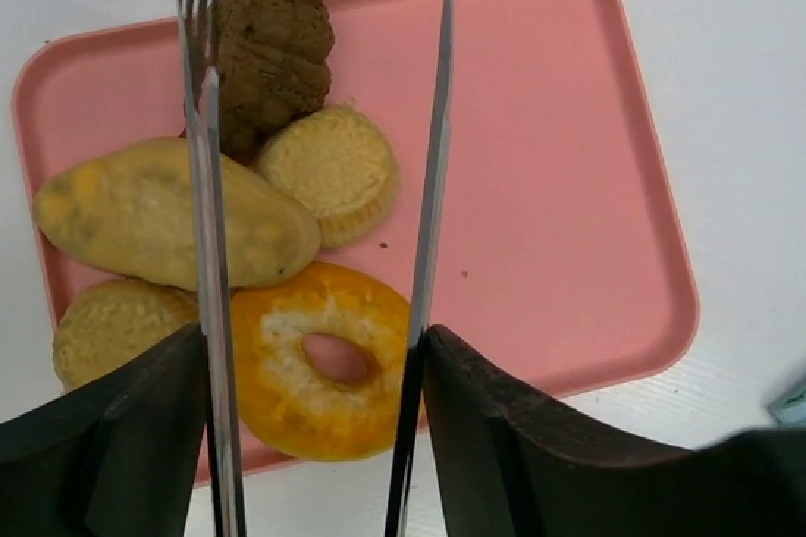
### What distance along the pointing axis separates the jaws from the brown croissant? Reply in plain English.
134 millimeters from the fingertips.

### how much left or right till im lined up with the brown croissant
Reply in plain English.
Probably 21 millimeters left.

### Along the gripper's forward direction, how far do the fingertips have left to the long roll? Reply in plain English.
84 millimeters or so.

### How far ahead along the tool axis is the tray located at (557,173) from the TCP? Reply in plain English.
Around 139 millimeters to go.

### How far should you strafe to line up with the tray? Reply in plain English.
Best guess: 117 millimeters right.

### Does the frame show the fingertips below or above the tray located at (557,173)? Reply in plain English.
The fingertips appear below the tray located at (557,173) in the frame.

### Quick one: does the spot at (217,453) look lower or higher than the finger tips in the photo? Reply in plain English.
The spot at (217,453) is lower in the photo.

